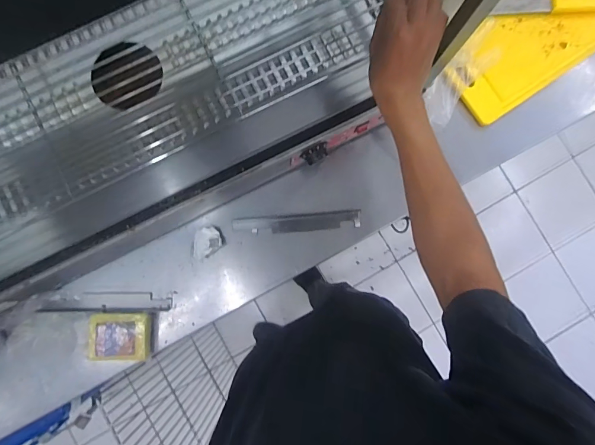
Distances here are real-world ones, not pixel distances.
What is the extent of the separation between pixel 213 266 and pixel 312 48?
0.42 metres

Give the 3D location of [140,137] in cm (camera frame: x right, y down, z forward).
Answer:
(-24.6, -13.3, 57.5)

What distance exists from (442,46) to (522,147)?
416mm

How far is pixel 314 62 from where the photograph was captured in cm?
59.4

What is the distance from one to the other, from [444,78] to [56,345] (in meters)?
0.88

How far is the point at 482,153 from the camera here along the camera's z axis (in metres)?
0.75

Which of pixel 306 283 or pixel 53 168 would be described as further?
pixel 306 283

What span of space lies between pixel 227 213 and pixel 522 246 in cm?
142.8

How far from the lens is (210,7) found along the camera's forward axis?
23.65 inches

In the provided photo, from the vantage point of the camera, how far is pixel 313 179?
763 mm

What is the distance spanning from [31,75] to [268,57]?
0.39m

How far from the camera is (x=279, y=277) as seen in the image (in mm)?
716

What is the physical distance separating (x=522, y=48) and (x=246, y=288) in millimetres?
715

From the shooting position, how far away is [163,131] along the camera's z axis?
58.3 cm

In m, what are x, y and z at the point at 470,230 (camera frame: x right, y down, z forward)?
(0.193, 0.009, 0.408)

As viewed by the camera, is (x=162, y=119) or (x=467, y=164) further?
(x=467, y=164)

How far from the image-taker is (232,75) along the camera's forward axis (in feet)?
1.93

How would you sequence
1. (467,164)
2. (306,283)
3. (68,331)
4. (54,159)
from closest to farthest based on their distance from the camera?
(54,159) → (68,331) → (467,164) → (306,283)

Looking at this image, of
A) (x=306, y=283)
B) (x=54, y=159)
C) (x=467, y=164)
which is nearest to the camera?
(x=54, y=159)

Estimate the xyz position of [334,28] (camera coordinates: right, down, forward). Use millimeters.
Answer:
(61, -318, 600)

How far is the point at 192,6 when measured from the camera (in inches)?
23.53

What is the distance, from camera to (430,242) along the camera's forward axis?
43.2 centimetres

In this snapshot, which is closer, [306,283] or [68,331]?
[68,331]
